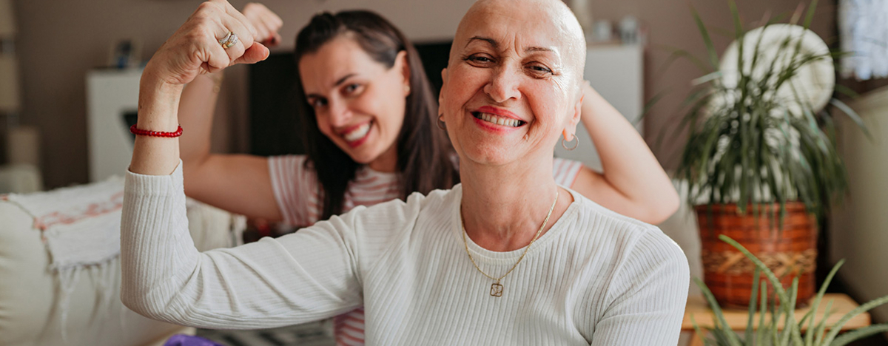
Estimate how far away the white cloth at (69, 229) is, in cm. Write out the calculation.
Edges: (0, 199), (123, 177)
True size: about 22.1 cm
Size in pixels = sqrt((123 - 0)^2 + (199 - 177)^2) = 125 px
Focal length: about 620 px
Depth = focal length * true size / size in pixels = 620 * 22.1 / 125 = 109.6 cm
